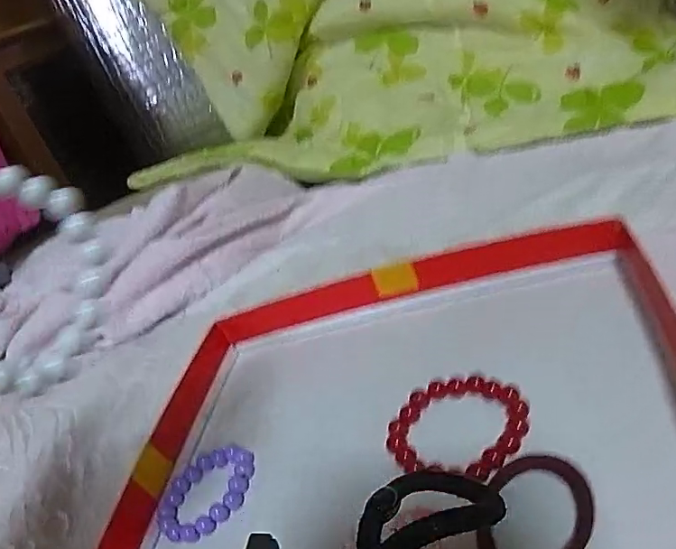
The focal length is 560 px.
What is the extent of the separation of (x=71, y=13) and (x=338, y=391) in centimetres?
99.8

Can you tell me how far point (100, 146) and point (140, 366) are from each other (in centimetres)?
71.4

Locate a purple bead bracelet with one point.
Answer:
(210, 496)

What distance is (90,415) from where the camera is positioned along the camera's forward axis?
0.39m

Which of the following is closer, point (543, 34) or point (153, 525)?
point (153, 525)

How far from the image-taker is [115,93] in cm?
98.9

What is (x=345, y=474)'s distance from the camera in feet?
0.77

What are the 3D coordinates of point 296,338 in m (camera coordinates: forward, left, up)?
(0.346, 0.026, -0.040)

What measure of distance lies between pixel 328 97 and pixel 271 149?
0.466 feet

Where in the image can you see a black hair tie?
[408,537]

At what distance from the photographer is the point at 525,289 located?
29.4 cm

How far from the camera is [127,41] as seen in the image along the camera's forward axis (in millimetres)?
937

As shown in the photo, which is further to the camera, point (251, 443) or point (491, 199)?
point (491, 199)

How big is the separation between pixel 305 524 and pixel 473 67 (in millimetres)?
592

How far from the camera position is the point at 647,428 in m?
0.19

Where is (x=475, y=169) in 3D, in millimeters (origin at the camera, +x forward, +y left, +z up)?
(501, -125, 101)

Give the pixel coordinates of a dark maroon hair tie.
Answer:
(540, 518)

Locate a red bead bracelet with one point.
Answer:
[457, 423]

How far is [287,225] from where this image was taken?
565mm

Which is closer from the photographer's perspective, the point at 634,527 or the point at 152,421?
the point at 634,527

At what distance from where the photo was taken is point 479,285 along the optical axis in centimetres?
31.1
